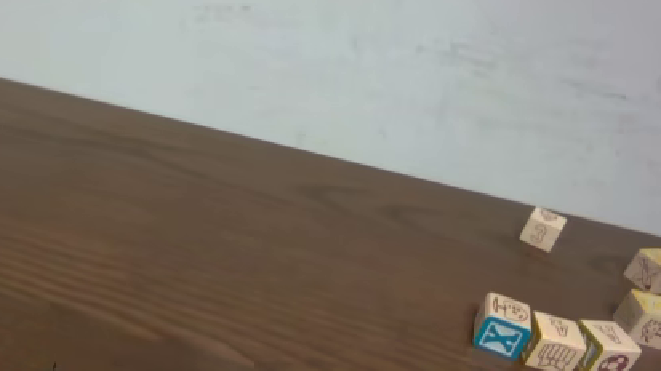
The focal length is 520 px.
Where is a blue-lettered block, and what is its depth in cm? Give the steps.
Position in the image: (501, 320)
Endpoints: (493, 352), (512, 300)
Size in pixels = √((512 - 493)² + (352 - 300)²) = 55 px
Real size ≈ 4.0 cm
Distance = focal length · real size / size in pixels = 520 · 4.0 / 55 = 37.8 cm
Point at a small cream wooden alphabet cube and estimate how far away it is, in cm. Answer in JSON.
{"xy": [655, 271], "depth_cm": 46.6}
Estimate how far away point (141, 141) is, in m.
0.570
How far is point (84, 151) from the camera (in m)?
0.530
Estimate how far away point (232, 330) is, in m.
0.348
